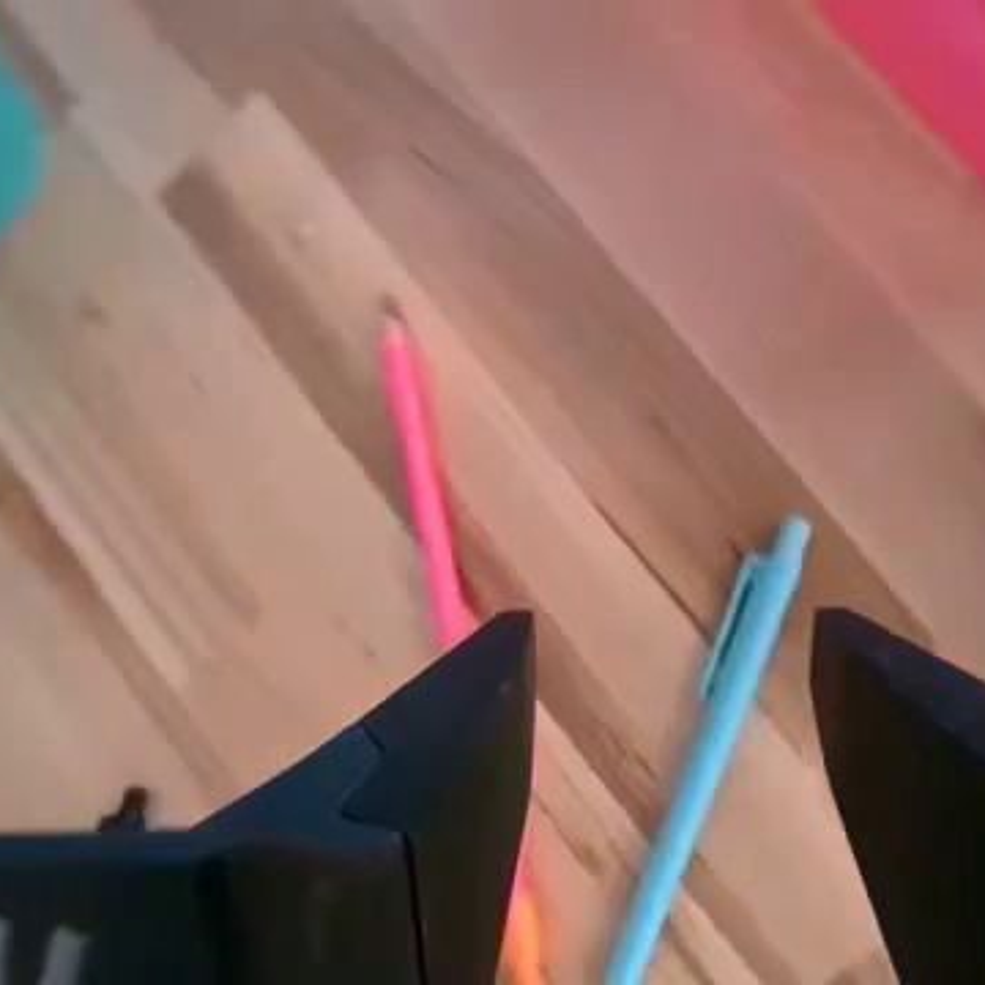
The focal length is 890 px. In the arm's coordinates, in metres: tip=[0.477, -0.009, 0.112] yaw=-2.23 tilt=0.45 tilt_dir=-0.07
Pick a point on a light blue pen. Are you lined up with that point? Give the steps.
Light blue pen: pixel (715, 723)
Going straight down, the gripper lands at: (764, 577)
Offset right in the image ~ -0.012 m
Offset up in the image ~ -0.036 m
Image right, in the arm's axes = (cos(yaw), sin(yaw)) = (cos(-2.23), sin(-2.23)) = (-0.612, -0.790)
Image up, in the arm's axes = (-sin(yaw), cos(yaw)) = (0.790, -0.612)
Move = offset right * image right + offset up * image up = -0.012 * (-0.612, -0.790) + (-0.036) * (0.790, -0.612) = (-0.021, 0.032) m
Target = tip + move = (0.477, -0.009) + (-0.021, 0.032) = (0.456, 0.023) m
Distance to move = sqrt((-0.021)**2 + 0.032**2) = 0.038 m
Lined up (within 0.02 m)? 0.038 >= 0.02, so no
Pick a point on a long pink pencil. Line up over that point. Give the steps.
Long pink pencil: pixel (430, 548)
Going straight down, the gripper lands at: (764, 577)
Offset right in the image ~ -0.085 m
Offset up in the image ~ 0.006 m
Image right, in the arm's axes = (cos(yaw), sin(yaw)) = (cos(-2.23), sin(-2.23)) = (-0.612, -0.790)
Image up, in the arm's axes = (-sin(yaw), cos(yaw)) = (0.790, -0.612)
Move = offset right * image right + offset up * image up = -0.085 * (-0.612, -0.790) + 0.006 * (0.790, -0.612) = (0.057, 0.063) m
Target = tip + move = (0.477, -0.009) + (0.057, 0.063) = (0.534, 0.054) m
Distance to move = sqrt(0.057**2 + 0.063**2) = 0.085 m
Already lined up (within 0.02 m)? 0.085 >= 0.02, so no
